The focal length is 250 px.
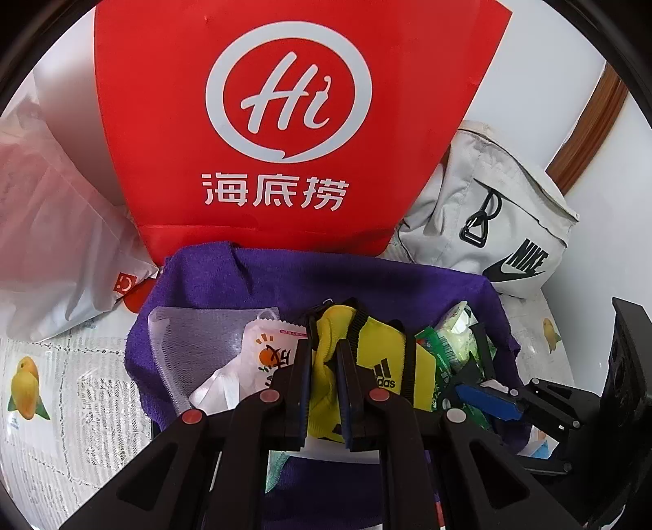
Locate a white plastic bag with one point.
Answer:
(53, 245)

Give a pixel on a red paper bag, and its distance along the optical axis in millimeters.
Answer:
(294, 122), 113 millimeters

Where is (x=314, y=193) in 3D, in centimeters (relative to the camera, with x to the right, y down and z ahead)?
(-0.5, -6.0, 15.9)

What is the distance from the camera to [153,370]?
0.122 metres

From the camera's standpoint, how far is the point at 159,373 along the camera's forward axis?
4.82 inches

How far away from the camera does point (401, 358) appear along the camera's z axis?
0.152 metres

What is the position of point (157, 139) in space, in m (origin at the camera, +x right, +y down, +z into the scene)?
(-0.093, -0.082, 0.101)

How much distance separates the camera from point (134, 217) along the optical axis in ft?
0.488

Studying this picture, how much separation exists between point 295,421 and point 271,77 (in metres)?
0.143

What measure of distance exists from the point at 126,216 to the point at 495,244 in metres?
0.370

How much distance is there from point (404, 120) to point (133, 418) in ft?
0.905

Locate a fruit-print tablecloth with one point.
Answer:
(61, 391)

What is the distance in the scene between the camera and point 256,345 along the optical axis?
0.144m

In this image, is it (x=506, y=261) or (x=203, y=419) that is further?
(x=506, y=261)

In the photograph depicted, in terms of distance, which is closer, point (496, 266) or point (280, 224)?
point (280, 224)

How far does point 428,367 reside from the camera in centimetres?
15.8

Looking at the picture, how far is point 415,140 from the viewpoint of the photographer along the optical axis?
132mm

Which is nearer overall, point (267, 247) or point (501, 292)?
point (267, 247)

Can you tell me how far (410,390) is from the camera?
141 millimetres
